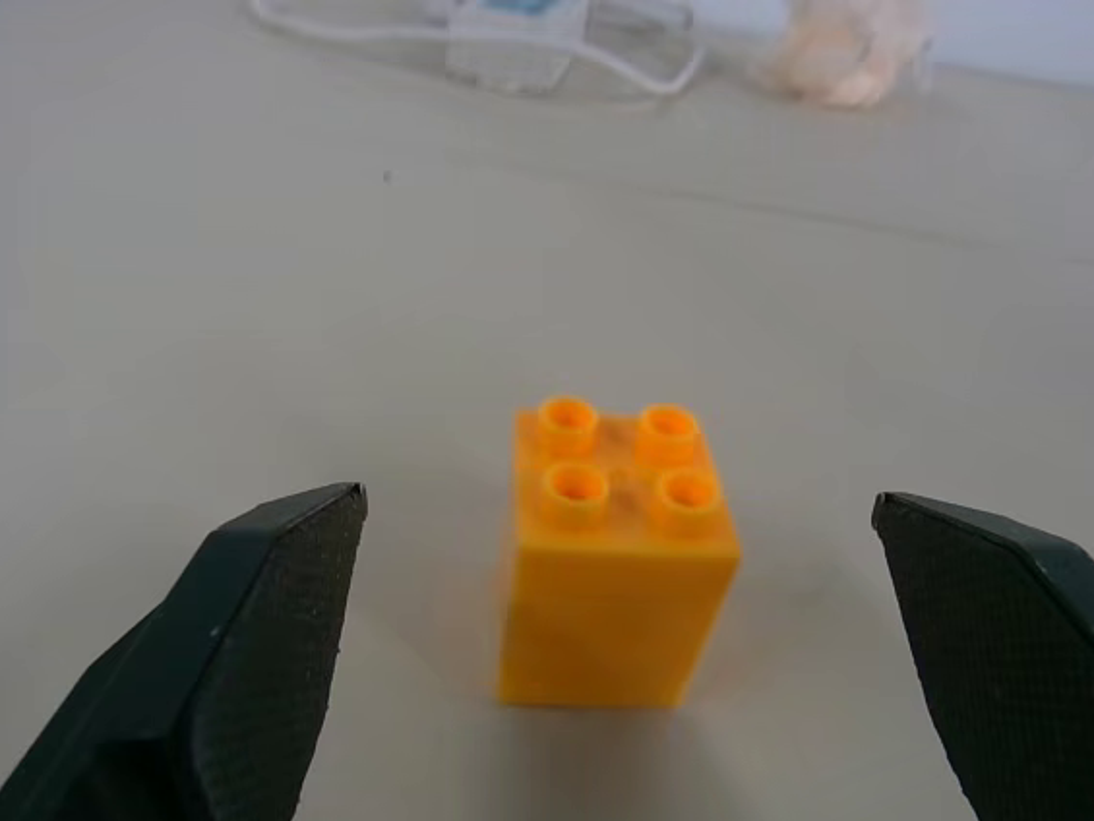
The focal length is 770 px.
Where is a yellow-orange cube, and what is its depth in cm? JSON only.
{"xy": [620, 552], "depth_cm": 10.4}
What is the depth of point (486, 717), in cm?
12.0
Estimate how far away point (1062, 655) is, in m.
0.07
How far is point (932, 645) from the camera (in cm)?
8.7
